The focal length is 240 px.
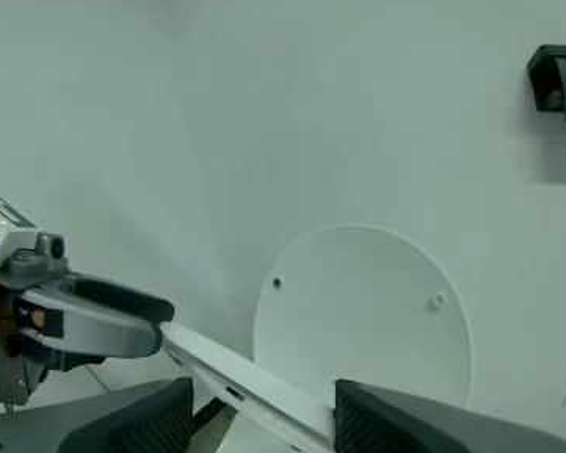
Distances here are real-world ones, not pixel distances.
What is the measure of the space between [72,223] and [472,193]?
1035 mm

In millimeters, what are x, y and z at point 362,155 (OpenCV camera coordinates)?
(197, -176, 573)

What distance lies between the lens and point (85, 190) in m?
0.59

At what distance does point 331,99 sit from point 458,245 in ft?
1.52

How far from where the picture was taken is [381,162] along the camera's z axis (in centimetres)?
55.1

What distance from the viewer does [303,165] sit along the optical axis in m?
0.67

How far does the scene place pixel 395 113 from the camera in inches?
19.89

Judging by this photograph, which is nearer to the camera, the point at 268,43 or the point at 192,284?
the point at 268,43

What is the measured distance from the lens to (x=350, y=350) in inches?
13.30

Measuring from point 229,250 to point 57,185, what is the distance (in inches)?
25.37

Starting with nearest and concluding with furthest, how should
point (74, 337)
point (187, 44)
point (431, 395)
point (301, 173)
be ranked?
point (74, 337)
point (431, 395)
point (301, 173)
point (187, 44)

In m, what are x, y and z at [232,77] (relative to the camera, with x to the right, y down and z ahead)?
(-0.159, -0.505, 0.733)

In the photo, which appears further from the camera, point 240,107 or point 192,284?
point 192,284

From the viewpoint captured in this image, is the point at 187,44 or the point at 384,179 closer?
the point at 384,179

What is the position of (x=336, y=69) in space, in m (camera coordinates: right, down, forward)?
(0.138, -0.398, 0.553)

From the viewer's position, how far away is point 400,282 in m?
0.29

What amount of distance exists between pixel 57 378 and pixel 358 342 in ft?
2.81

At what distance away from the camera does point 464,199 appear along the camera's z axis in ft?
1.51

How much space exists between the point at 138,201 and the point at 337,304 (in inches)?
27.97

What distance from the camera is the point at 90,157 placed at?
0.60 m

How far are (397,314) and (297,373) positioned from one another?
0.22 m

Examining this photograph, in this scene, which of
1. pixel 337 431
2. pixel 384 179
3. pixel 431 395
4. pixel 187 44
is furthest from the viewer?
pixel 187 44

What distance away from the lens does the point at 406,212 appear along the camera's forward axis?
1.781ft
